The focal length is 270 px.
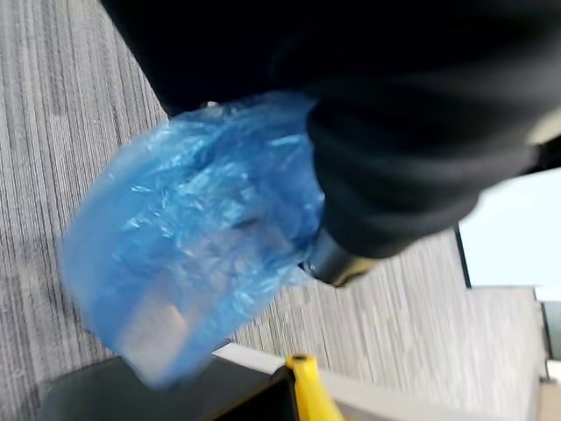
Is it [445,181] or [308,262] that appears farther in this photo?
[308,262]

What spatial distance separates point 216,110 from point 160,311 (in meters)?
0.08

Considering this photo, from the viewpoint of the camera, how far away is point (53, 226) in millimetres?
494

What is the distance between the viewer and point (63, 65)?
53.9 cm

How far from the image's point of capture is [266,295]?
0.11m

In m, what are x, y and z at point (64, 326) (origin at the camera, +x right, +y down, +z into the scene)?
(-0.392, 0.177, 0.484)

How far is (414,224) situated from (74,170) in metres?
0.64

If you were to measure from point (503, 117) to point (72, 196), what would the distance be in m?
0.65

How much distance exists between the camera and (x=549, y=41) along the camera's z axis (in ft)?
0.12

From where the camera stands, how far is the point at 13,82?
0.49m

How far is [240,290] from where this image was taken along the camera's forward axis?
10.6cm

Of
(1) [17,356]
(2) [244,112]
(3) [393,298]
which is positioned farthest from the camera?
(3) [393,298]

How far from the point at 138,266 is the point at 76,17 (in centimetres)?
75.0

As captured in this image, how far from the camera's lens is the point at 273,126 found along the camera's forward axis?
0.08 metres

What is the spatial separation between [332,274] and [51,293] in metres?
0.59

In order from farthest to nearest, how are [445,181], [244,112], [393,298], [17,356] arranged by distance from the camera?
[393,298]
[17,356]
[244,112]
[445,181]

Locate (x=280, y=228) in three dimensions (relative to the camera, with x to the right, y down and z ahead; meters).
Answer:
(-0.002, 0.001, 0.096)

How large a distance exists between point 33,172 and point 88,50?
287mm

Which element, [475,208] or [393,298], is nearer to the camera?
[475,208]

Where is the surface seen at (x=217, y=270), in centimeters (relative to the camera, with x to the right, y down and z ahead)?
(-2.6, 1.7, 10.4)

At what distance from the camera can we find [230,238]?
3.97 inches

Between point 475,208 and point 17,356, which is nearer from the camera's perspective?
point 475,208

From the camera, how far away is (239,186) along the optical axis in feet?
0.31
